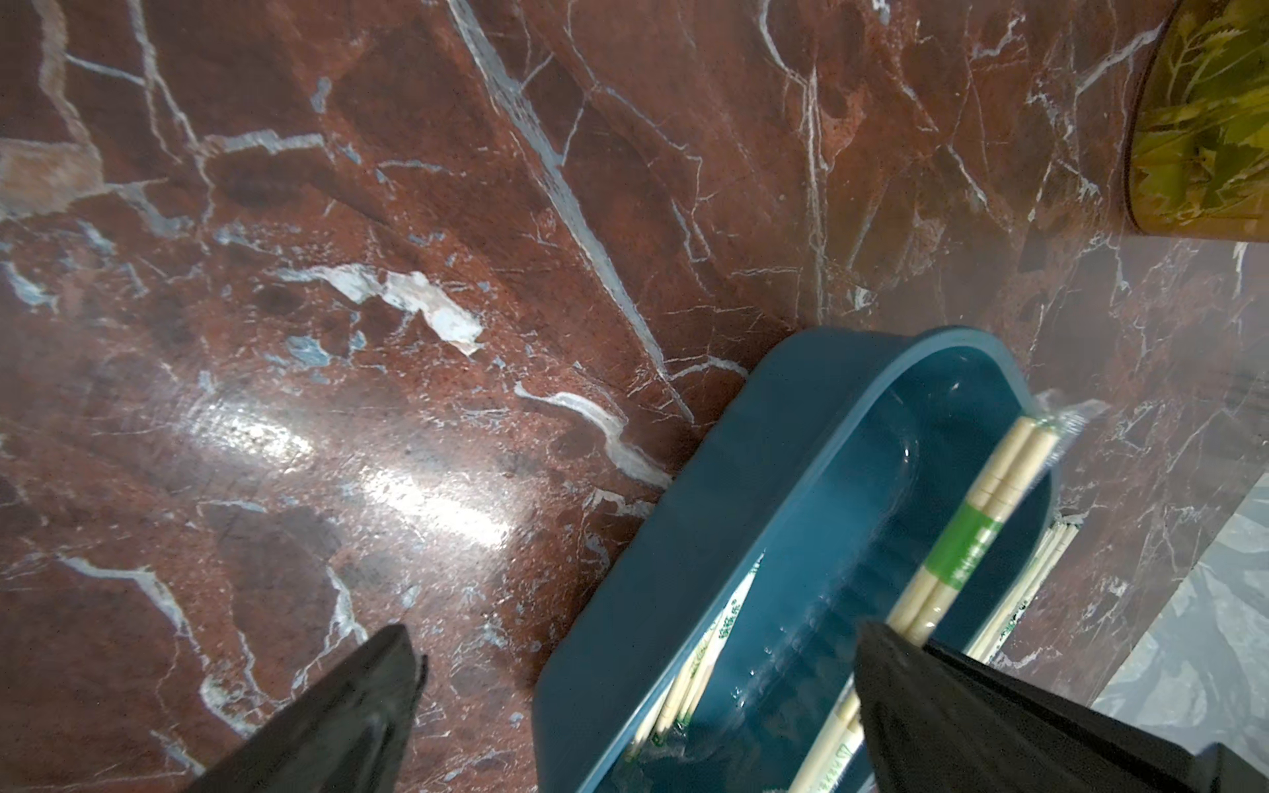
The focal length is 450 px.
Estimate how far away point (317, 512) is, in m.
0.143
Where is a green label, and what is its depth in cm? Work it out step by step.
Position in the image: (971, 530)
Edge pixels: (939, 579), (982, 513)
Size in the image = √((982 - 939)² + (579 - 513)²) = 79 px
Physical size ≈ 2.3 cm
Distance from the camera = focal length × physical size / size in the image = 450 × 2.3 / 79 = 13.1 cm
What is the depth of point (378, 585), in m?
0.158
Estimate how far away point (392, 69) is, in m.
0.118
